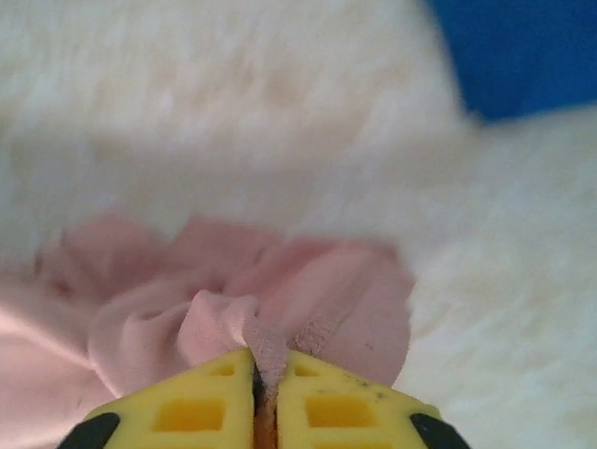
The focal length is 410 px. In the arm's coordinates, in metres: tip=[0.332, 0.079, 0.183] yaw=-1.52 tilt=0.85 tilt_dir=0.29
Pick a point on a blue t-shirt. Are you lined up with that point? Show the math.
Blue t-shirt: pixel (514, 33)
Spot straight below the gripper: (340, 371)
Offset right in the image ≈ 0.127 m
Offset up in the image ≈ 0.198 m
Image right, in the arm's axes = (cos(yaw), sin(yaw)) = (cos(-1.52), sin(-1.52)) = (0.051, -0.999)
Image up, in the arm's axes = (-sin(yaw), cos(yaw)) = (0.999, 0.051)
Move = offset right × image right + offset up × image up = 0.127 × (0.051, -0.999) + 0.198 × (0.999, 0.051) = (0.204, -0.117) m
Goal = tip + move = (0.332, 0.079) + (0.204, -0.117) = (0.536, -0.038) m
Distance to move = √(0.204² + (-0.117)²) = 0.235 m
Lined up (within 0.02 m)? 0.235 ≥ 0.02, so no
